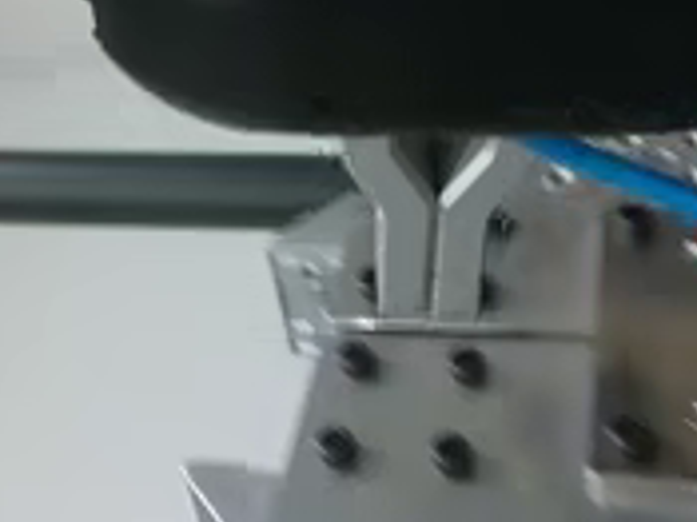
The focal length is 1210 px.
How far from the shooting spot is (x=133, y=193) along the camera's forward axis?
46.0 centimetres

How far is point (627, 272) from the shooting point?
0.335m

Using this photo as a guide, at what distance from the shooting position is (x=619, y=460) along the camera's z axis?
11.34 inches

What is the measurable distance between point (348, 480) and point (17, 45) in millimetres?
1623

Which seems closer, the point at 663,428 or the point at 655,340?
the point at 663,428

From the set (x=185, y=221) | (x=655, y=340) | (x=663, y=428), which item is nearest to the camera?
(x=663, y=428)

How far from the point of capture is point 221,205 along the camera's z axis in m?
0.452

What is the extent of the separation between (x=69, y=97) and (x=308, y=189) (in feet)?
4.522

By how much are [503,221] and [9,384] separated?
107.5cm

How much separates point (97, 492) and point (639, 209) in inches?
37.83

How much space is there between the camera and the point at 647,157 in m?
0.380

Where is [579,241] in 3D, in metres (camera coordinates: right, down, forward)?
(0.067, -0.006, 0.353)

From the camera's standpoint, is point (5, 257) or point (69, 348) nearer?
point (69, 348)

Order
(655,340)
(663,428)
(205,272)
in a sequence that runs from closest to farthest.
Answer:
(663,428)
(655,340)
(205,272)

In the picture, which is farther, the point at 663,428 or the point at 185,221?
the point at 185,221

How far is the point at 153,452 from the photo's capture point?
4.078 feet

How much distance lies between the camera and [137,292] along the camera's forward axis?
1427 mm

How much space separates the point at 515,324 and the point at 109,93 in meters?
1.491

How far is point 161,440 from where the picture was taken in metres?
1.253

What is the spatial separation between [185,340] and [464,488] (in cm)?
108.5

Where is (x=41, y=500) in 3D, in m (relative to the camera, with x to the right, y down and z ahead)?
(-0.308, 0.240, 1.223)

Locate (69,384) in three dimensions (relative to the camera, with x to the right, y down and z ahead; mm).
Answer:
(-306, 135, 1330)

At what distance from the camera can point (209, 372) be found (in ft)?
4.312
